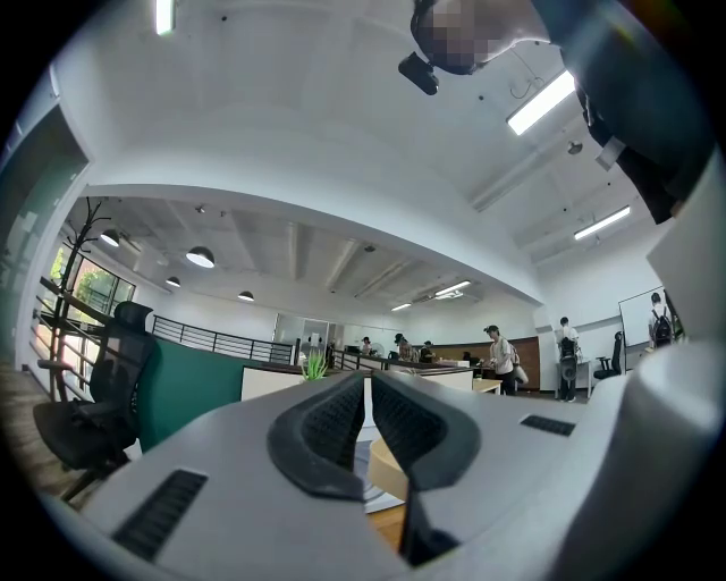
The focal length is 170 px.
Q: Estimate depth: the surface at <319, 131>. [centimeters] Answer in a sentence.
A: The surface at <319, 131> lies at roughly 155.0 cm from the camera.
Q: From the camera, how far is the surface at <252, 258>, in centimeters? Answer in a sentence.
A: The estimated depth of the surface at <252, 258> from the camera is 447.5 cm.
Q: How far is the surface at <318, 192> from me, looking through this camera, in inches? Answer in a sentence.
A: Measured from the camera, the surface at <318, 192> is 50.4 in away.
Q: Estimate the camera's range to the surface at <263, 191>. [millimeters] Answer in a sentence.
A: Along the camera's viewing axis, the surface at <263, 191> is 1101 mm out.
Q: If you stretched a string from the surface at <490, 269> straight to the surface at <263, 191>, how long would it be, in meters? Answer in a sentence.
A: The 3D distance between the surface at <490, 269> and the surface at <263, 191> comes to 2.660 m.
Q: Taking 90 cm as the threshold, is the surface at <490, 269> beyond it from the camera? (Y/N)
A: Y.
